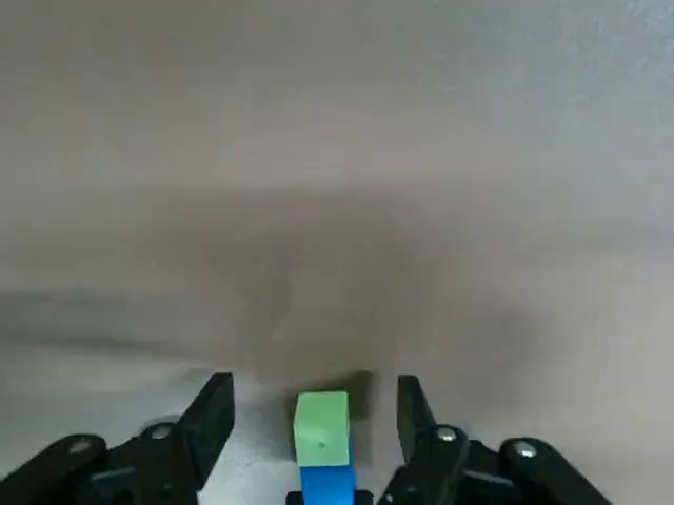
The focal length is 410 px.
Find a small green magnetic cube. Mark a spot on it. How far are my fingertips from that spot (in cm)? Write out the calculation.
Where the fingertips would meet: at (317, 390), depth ≈ 15.6 cm
Small green magnetic cube: at (321, 415), depth ≈ 14.8 cm
Forward = object depth - fingertip depth = 14.8 - 15.6 = -0.8 cm
Right of the fingertips ≈ 0.2 cm
Down from the fingertips ≈ 0.6 cm
Straight-line distance = √(forward² + right² + down²) = √((-0.8)² + 0.2² + 0.6²) = 1.0 cm
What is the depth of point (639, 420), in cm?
16.3
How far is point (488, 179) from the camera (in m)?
0.141
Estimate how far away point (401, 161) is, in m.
0.140
